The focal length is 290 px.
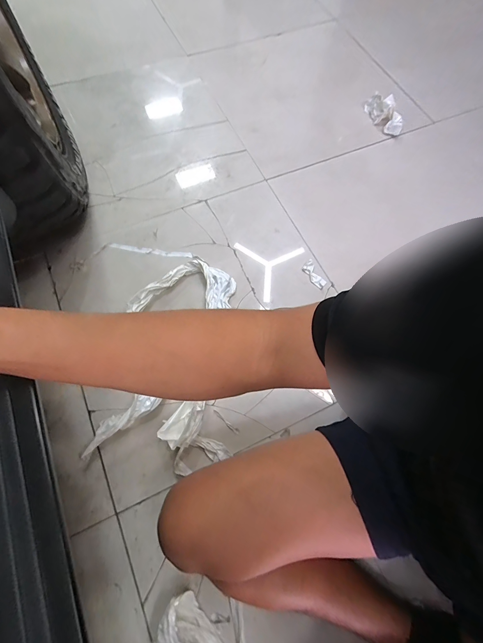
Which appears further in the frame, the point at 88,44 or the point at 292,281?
the point at 88,44

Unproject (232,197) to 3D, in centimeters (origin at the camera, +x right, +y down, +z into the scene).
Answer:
(-2.5, -33.4, 78.0)

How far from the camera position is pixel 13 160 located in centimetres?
38.0

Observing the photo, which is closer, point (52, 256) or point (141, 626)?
point (141, 626)

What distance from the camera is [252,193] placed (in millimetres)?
776

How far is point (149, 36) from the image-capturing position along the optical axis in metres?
1.05

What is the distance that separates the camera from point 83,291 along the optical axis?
674 mm

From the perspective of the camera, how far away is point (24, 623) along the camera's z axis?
182 millimetres

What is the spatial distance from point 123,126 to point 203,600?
1138mm

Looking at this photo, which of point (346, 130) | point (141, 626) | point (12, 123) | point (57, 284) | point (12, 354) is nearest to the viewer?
point (12, 354)

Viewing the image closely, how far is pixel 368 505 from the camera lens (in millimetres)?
404

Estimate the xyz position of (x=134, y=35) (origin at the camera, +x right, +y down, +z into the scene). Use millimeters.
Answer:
(-394, -1056, 1070)

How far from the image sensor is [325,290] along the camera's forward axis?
692 mm

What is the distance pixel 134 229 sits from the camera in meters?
0.74

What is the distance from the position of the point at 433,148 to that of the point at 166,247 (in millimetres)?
920

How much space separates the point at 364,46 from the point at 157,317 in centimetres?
138.8

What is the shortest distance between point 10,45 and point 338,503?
115.8 cm

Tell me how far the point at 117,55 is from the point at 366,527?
164.9 centimetres

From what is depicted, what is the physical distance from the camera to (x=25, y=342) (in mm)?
203

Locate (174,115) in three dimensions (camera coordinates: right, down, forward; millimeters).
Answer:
(-203, -621, 876)

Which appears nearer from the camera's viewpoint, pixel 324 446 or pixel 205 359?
pixel 205 359

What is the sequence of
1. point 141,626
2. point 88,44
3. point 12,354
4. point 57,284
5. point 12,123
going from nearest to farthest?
1. point 12,354
2. point 12,123
3. point 141,626
4. point 57,284
5. point 88,44

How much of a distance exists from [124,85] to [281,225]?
0.67 meters
